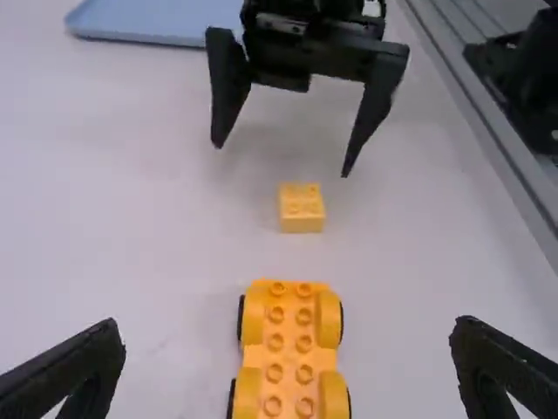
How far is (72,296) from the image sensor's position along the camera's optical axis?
21.6 cm

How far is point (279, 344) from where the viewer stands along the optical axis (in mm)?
188

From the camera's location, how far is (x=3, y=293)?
8.39 inches

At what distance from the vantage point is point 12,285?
0.217 metres

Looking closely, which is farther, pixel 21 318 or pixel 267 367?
pixel 21 318

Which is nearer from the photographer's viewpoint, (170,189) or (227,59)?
(227,59)

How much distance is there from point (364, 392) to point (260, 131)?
24.9 cm

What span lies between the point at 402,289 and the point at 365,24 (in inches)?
7.21

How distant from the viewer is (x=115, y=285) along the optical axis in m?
0.223

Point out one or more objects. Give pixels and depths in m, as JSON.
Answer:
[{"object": "block", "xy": [302, 209], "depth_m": 0.256}]

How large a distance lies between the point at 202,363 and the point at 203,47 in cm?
40.2

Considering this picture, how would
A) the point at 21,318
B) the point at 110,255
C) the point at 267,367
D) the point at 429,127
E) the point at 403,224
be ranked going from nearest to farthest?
the point at 267,367 → the point at 21,318 → the point at 110,255 → the point at 403,224 → the point at 429,127

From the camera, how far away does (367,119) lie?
22.3 centimetres

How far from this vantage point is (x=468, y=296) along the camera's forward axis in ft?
0.796

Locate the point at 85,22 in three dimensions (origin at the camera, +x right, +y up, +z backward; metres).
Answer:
(-0.274, 0.260, -0.460)

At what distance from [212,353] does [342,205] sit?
6.11 inches

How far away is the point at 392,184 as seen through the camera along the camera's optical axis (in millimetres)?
311

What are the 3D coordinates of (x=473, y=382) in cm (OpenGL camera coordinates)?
(4.7, -4.2, -8.4)
